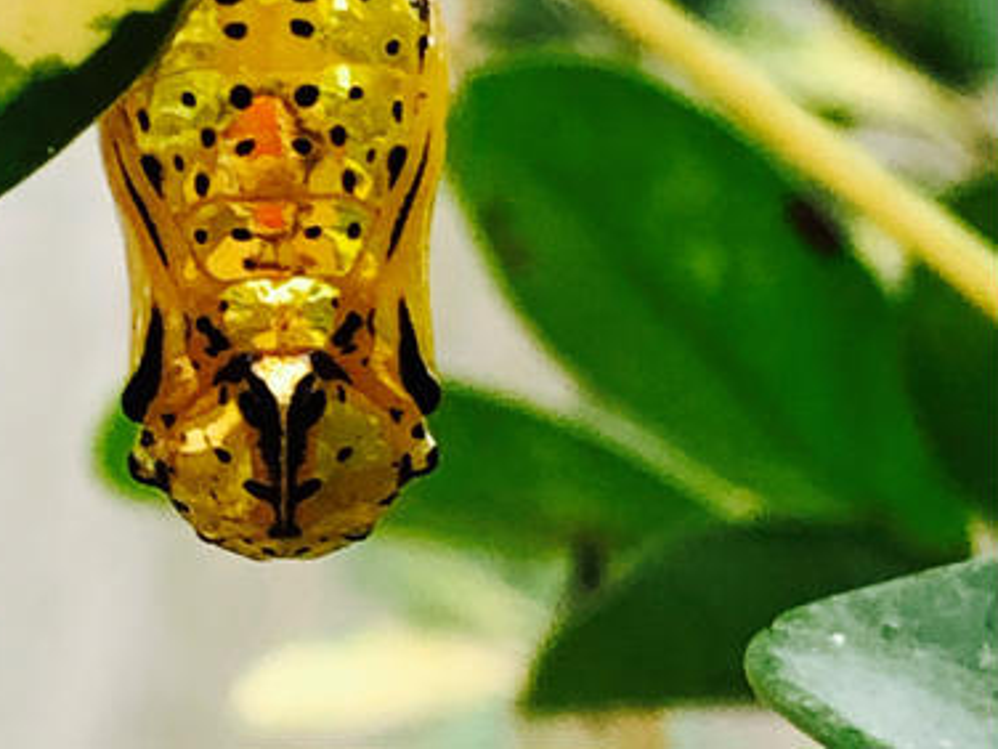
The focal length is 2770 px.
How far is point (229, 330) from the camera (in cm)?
8.2
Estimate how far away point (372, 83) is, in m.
0.081
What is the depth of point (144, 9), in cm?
7.2
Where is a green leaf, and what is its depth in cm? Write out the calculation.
Location: (696, 293)
Edge pixels: (473, 81), (956, 543)
Span in pixels = √((956 − 473)² + (543 − 81)²) = 668 px
True span ≈ 2.8 cm
Depth = focal length × true span ÷ span in pixels = 2770 × 2.8 ÷ 668 = 11.6 cm
